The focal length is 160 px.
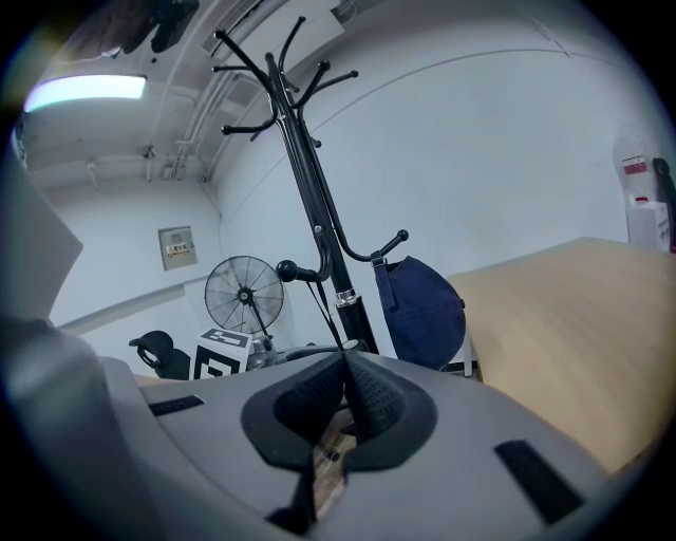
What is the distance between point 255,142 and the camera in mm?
1540

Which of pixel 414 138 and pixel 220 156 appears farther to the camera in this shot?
pixel 220 156

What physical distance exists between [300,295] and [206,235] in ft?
6.26

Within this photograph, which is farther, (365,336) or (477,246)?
(477,246)

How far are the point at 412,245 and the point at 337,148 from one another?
3.253ft

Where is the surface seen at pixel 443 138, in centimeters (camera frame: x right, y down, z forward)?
(69.1, -88.9, 78.5)

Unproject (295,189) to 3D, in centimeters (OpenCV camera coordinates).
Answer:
(-42.9, -78.4, 141.6)

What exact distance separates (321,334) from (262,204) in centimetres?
161.3

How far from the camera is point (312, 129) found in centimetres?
119.1

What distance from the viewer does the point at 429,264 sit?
103.6 centimetres

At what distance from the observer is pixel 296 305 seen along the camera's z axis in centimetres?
175.5

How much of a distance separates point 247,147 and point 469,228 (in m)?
2.55

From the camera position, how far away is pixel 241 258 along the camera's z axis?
156.9 cm

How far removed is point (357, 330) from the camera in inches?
10.80

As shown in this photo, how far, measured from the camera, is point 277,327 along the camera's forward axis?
205.2 cm

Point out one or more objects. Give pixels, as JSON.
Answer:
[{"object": "dark blue cap", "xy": [423, 312]}]

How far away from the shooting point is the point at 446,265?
3.212ft

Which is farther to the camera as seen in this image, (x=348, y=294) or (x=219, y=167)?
(x=219, y=167)
